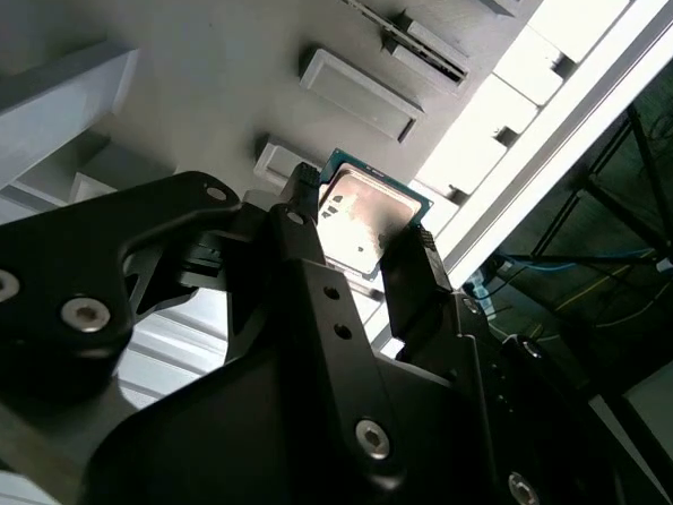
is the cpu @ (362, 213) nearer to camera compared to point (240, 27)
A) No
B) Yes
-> B) Yes
